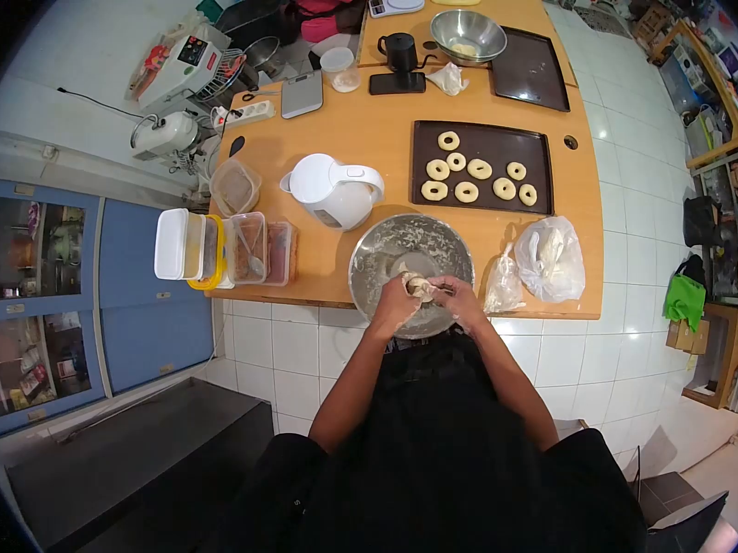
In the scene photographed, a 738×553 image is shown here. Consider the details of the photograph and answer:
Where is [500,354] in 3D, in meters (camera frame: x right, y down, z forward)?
(0.213, 0.126, 0.416)

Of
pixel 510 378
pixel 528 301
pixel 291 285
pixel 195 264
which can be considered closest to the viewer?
pixel 510 378

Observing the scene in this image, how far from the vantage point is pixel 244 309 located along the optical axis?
5.202 ft

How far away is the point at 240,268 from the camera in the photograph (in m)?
0.670

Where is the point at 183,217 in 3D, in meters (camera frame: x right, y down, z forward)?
(-0.392, -0.127, 0.498)

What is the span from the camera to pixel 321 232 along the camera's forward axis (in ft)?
2.457

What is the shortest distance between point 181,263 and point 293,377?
118.2 cm

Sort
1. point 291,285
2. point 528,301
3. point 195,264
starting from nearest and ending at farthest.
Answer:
point 195,264
point 528,301
point 291,285

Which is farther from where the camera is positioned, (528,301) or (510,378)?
(528,301)

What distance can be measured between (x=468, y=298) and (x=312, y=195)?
345 millimetres

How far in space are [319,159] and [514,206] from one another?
0.477 m

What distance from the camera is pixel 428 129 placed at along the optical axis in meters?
0.661

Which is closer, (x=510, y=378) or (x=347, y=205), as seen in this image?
(x=510, y=378)

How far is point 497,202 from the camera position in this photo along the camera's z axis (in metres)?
0.639

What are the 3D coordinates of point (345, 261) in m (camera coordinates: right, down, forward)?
(-0.062, -0.039, 0.735)

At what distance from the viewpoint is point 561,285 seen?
543 mm

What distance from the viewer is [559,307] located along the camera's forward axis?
0.598m

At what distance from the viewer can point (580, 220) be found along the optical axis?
1.915ft

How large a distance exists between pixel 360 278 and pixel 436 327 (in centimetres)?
20.4

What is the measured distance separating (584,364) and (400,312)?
1391 millimetres

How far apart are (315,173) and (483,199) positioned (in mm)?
409

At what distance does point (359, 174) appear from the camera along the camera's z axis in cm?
50.1
